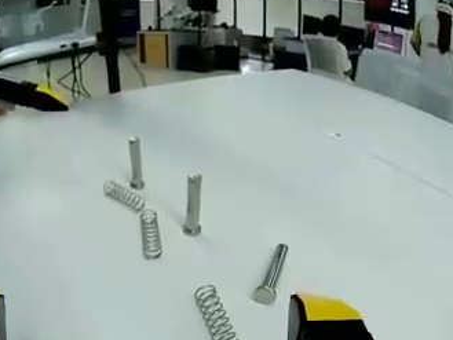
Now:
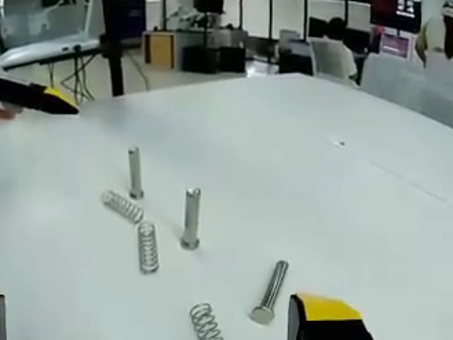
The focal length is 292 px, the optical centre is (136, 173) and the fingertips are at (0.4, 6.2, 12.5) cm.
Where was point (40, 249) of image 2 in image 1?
[41, 240]
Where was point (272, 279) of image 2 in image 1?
[272, 261]
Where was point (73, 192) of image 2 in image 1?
[74, 184]
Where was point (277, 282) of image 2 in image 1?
[277, 265]
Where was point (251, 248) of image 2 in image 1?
[251, 233]
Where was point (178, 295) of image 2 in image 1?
[181, 279]
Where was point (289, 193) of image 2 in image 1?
[287, 182]
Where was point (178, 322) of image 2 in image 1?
[182, 306]
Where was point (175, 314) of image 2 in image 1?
[179, 298]
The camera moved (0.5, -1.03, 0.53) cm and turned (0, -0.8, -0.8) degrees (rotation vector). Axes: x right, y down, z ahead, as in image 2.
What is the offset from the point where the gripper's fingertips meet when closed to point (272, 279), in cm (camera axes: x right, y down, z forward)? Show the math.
Same point in image 1: (272, 261)
Lens distortion: too large to triangulate
Depth ≈ 20.2 cm
Right of the camera ≈ 10.7 cm
Down from the camera ≈ 8.3 cm
From the fingertips = (right, down, depth) − fingertips = (10.7, 8.3, 20.2) − (0.4, 6.2, 12.5) = (10.3, 2.1, 7.7) cm
Between the fingers? no
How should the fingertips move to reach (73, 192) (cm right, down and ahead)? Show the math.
Same point in image 1: (74, 184)
Lens distortion: small
Corrected for the turn = (74, 184) rotated by (0, 0.8, 0.8) degrees = (78, 183)
Disparity in y = 183 − 192 = -9 px, too small to triangulate
Depth ≈ 34.7 cm
Right of the camera = (x − centre x) × depth / focal length = (73 − 136) × 34.7 / 292 = -7.5 cm
Down from the camera = (y − centre y) × depth / focal length = (192 − 173) × 34.7 / 292 = 2.3 cm
From the fingertips = (right, down, depth) − fingertips = (-7.5, 2.3, 34.7) − (0.4, 6.2, 12.5) = (-7.9, -3.9, 22.2) cm
Between the fingers? no
